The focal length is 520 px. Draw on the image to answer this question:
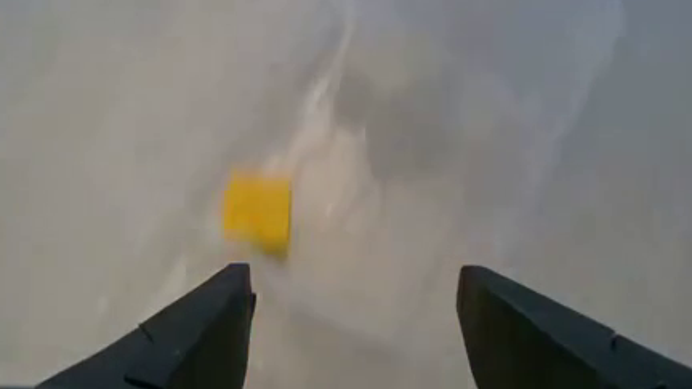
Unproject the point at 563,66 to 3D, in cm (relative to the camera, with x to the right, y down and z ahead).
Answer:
(12.9, -7.7, 32.7)

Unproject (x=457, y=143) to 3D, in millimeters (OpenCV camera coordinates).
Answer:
(61, -28, 296)

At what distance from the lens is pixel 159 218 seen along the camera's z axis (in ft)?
0.825

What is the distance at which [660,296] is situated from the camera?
0.923 feet

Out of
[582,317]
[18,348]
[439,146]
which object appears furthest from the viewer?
[439,146]

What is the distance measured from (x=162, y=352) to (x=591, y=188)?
0.282 metres

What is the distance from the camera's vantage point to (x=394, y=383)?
242 mm

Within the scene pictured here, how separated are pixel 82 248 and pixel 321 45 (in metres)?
0.173

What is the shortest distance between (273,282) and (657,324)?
195 millimetres

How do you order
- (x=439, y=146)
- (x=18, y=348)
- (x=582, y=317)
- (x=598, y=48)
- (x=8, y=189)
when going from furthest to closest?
(x=598, y=48), (x=439, y=146), (x=8, y=189), (x=18, y=348), (x=582, y=317)

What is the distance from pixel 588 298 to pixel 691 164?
110 millimetres

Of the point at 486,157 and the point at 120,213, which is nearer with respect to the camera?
the point at 120,213

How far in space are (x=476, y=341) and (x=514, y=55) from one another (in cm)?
26.4

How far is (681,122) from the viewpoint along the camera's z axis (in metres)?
0.325

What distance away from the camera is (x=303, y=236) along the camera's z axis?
0.261 meters

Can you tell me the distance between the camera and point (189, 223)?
9.97 inches

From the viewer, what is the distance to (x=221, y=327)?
81mm

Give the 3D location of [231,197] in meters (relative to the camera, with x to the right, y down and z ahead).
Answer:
(-0.051, 0.001, 0.226)

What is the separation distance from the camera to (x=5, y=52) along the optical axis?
10.63 inches

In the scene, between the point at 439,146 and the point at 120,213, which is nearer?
the point at 120,213

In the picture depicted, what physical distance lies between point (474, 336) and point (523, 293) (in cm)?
1.3

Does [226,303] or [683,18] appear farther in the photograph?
[683,18]

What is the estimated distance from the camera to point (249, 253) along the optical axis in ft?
0.828
